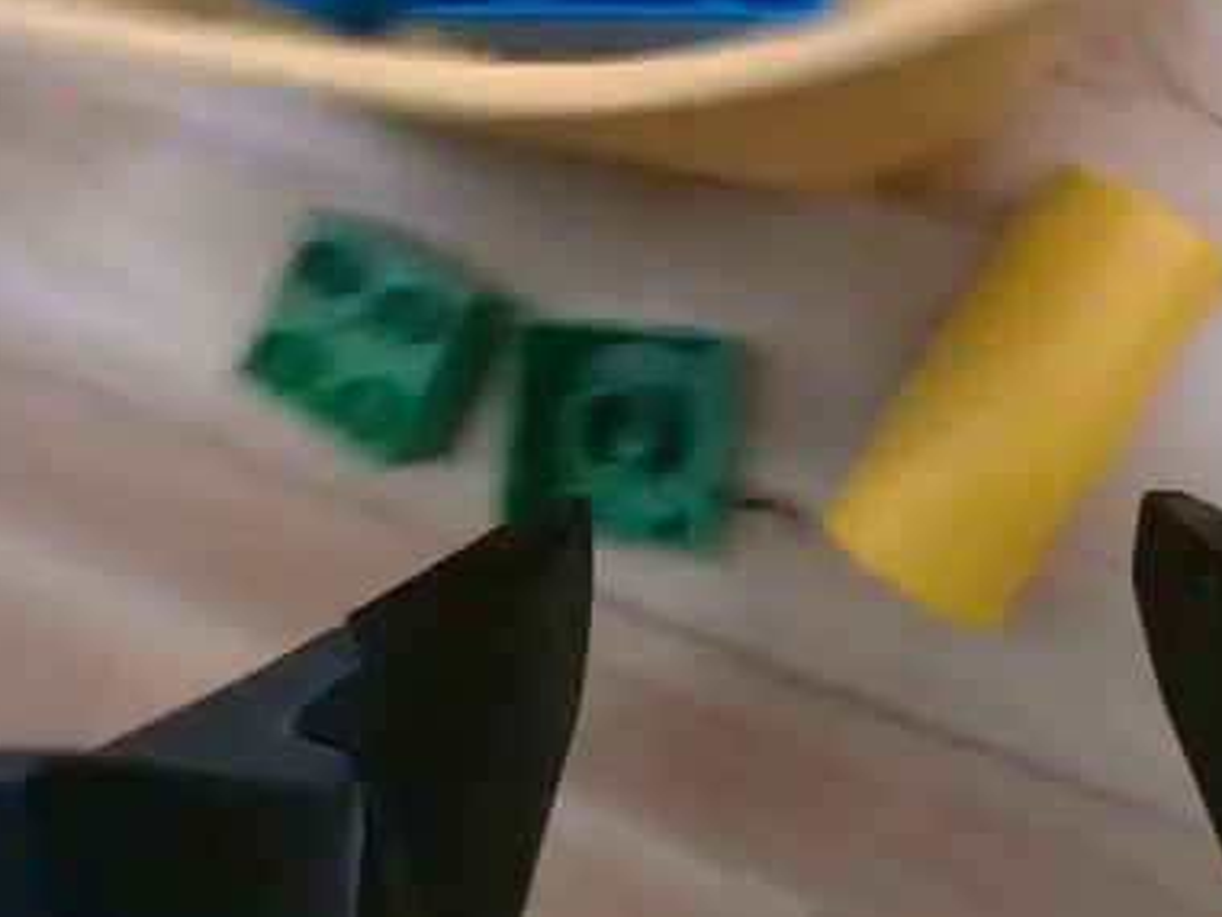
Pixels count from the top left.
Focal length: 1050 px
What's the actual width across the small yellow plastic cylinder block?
30 mm
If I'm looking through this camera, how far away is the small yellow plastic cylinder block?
139 mm
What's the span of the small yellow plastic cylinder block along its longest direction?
62 mm
